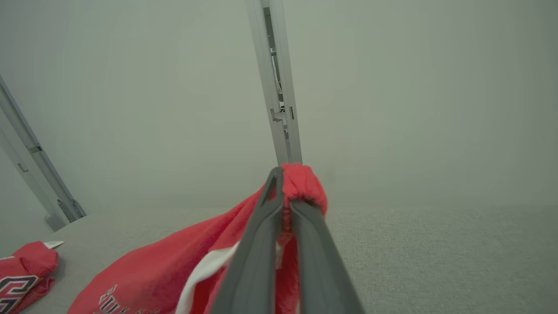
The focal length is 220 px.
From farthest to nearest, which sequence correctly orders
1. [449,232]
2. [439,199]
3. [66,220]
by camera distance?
1. [66,220]
2. [439,199]
3. [449,232]

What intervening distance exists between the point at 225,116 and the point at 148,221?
1.109 feet

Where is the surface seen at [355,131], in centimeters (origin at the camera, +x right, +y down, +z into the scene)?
(20.8, -6.7, 57.9)

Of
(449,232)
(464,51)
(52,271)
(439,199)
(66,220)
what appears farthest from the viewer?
(66,220)

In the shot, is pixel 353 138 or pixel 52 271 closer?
pixel 52 271

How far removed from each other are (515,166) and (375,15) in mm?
530

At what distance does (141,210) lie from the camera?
1.607ft

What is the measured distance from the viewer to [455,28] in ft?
1.481

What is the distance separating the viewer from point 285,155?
655 millimetres

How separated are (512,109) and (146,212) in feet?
2.895

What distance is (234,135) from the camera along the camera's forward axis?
65.4 cm

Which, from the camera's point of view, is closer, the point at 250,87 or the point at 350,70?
the point at 350,70

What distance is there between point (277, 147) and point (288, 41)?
0.935 feet

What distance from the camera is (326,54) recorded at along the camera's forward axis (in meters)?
0.521

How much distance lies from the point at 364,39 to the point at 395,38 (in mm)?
67

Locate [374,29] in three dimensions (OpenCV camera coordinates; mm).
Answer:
(217, -289, 482)

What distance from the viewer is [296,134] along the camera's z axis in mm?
618

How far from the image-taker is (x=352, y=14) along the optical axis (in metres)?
0.479

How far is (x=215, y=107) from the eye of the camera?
0.629m

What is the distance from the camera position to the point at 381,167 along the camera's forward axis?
0.607 meters

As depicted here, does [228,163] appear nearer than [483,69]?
No

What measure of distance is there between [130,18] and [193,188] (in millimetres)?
541

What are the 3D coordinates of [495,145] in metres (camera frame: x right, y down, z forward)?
(0.550, -0.025, 0.526)
